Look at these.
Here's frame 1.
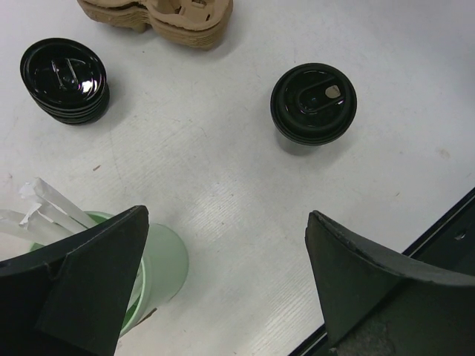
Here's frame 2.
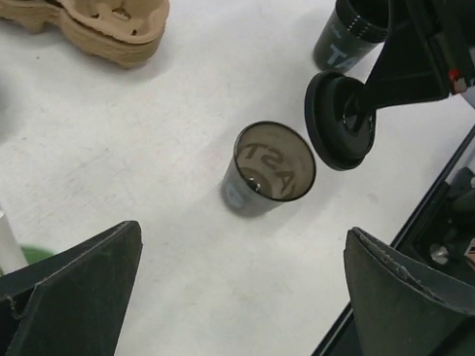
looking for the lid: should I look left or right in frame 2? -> Right.
